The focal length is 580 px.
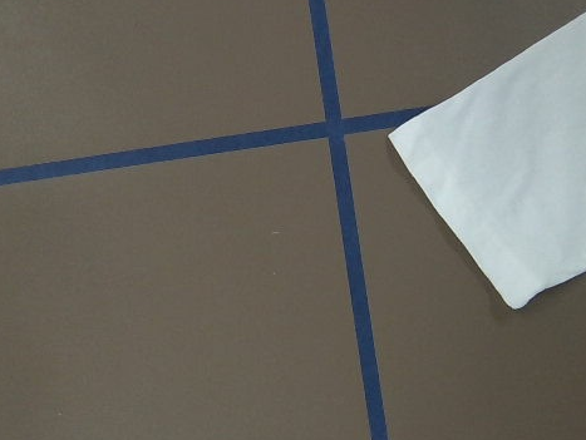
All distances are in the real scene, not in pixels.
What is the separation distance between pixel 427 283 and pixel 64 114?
252mm

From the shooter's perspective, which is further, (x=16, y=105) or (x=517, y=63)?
(x=16, y=105)

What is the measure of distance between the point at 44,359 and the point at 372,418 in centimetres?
20.6

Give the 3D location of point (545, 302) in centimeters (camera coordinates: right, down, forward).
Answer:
(15.2, 5.0, 34.6)

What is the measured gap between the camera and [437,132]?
14.03 inches

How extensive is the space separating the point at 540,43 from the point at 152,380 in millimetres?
317

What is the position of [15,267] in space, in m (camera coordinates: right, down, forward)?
(-0.175, 0.030, 0.375)

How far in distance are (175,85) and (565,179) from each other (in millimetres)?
248

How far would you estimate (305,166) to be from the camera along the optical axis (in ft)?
1.192

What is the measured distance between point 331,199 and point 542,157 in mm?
131

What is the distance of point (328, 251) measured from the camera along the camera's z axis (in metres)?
0.359

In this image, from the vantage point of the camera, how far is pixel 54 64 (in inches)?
14.99

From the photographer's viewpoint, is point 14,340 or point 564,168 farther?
point 14,340

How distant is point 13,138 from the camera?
38.0 centimetres

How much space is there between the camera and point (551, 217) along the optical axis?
1.143ft

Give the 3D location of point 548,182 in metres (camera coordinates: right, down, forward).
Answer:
(0.156, -0.023, 0.350)

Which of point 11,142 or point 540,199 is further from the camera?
point 11,142

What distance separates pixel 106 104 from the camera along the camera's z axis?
37.6 centimetres

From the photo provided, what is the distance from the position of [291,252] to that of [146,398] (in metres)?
0.127

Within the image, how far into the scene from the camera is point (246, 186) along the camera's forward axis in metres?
0.366

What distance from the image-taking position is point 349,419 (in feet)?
1.150
